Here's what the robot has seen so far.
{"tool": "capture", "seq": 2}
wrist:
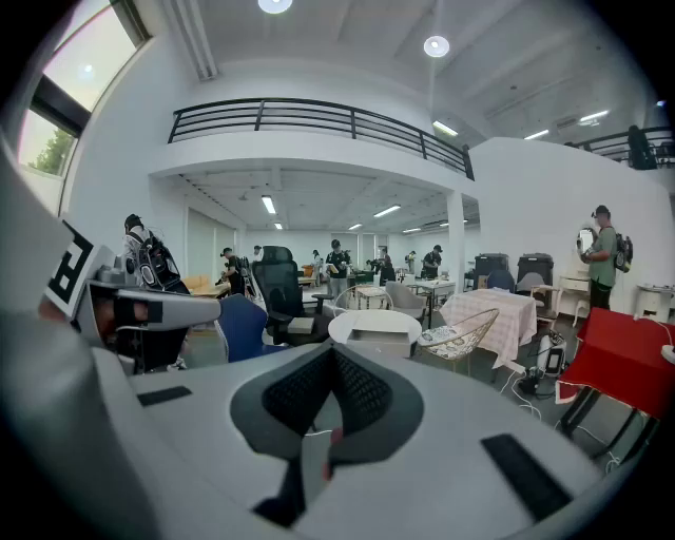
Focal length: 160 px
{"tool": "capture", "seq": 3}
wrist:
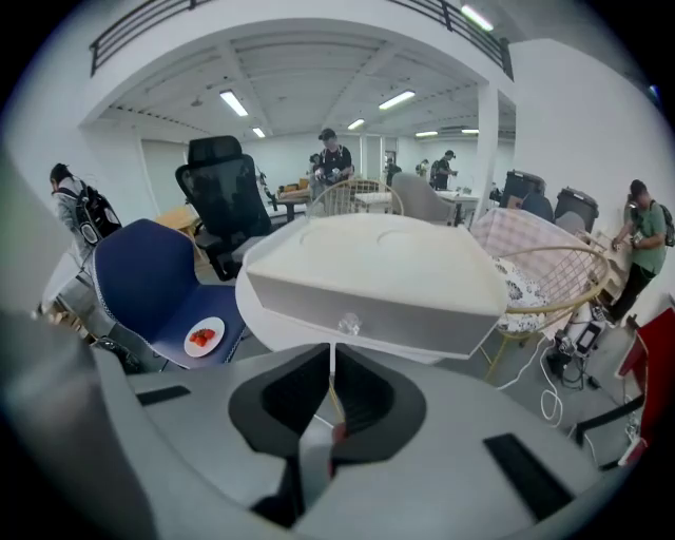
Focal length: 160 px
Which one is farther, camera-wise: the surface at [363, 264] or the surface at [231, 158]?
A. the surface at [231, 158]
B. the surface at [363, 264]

A

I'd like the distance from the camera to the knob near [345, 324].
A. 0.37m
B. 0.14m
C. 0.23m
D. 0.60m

B

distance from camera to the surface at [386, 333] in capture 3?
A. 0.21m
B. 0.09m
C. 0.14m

C

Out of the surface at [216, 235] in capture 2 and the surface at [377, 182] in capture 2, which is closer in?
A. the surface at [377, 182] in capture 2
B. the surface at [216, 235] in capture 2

A

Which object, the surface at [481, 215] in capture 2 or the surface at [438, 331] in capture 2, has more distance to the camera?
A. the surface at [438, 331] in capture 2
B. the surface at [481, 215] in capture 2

B

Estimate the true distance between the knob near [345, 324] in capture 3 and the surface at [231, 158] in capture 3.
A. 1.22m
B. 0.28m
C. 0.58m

A

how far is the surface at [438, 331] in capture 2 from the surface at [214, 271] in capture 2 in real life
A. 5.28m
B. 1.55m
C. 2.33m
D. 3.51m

A

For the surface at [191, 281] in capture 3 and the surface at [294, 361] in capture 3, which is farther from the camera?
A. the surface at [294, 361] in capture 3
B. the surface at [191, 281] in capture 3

B

